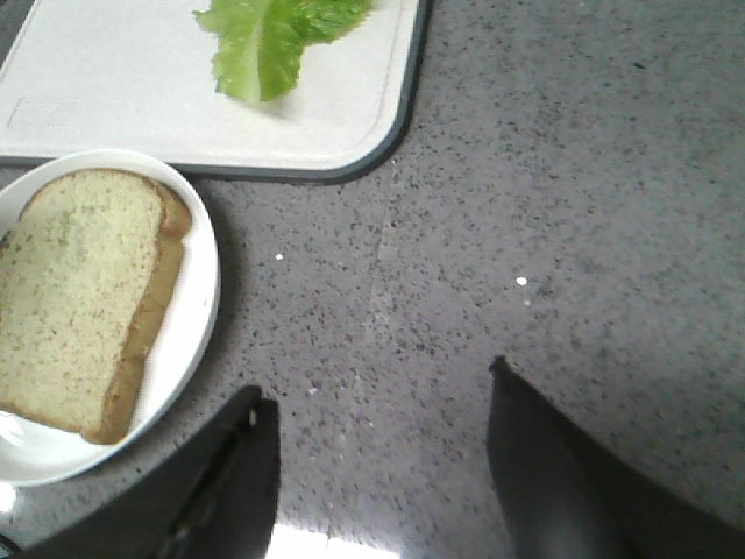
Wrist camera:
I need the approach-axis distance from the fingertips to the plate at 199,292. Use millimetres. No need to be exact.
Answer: 177 millimeters
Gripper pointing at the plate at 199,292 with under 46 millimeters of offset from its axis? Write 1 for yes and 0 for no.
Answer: 0
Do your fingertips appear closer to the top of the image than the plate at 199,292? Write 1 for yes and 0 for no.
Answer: 0
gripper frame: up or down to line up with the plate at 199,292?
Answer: down
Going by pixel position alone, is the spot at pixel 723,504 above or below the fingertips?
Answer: below
